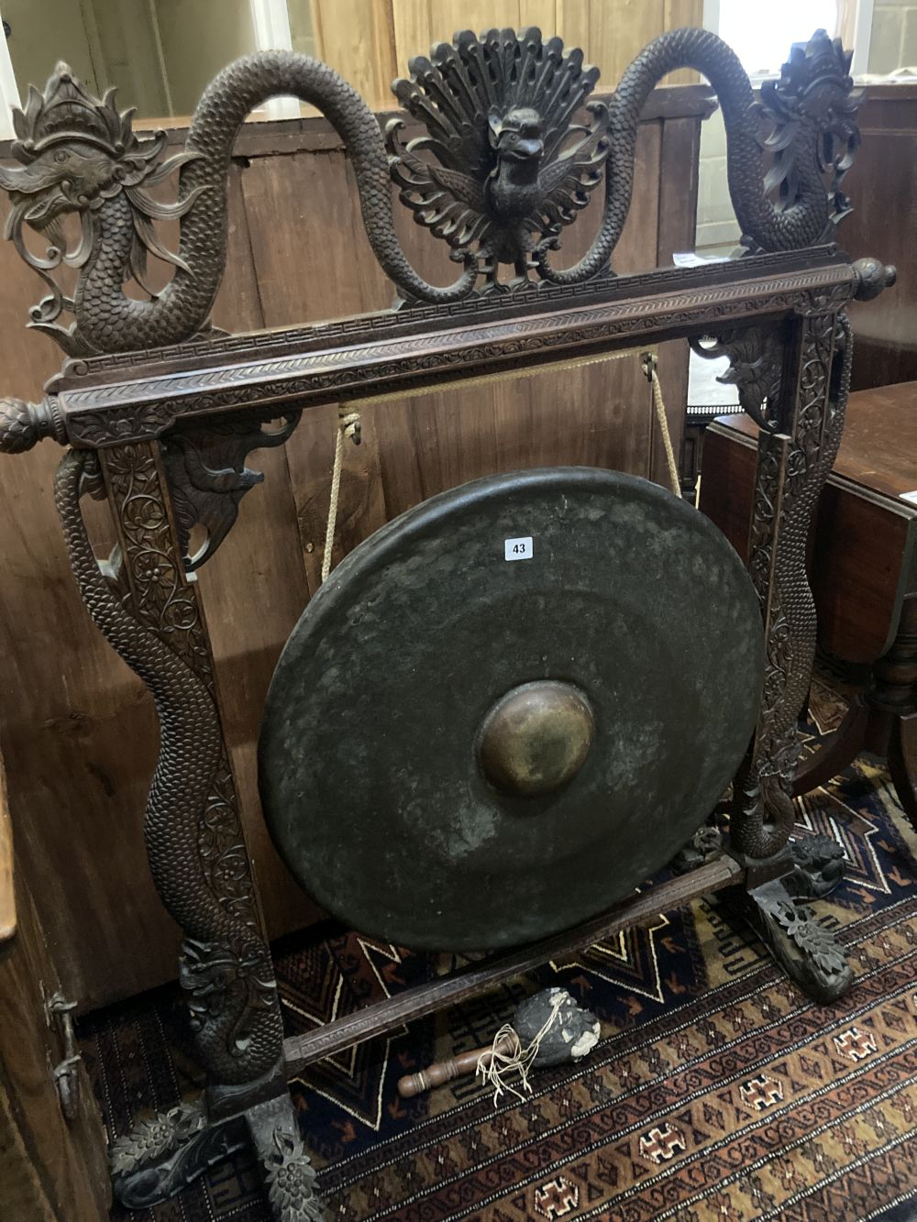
The distance between the camera and the carved foot near (171,1154) comes out to 6.7 ft.
Measured from the camera, the wooden mallet is 7.2 ft away.
Relative to the camera, the carved serpent body near (178,818) sits at a depth of 6.0 ft.
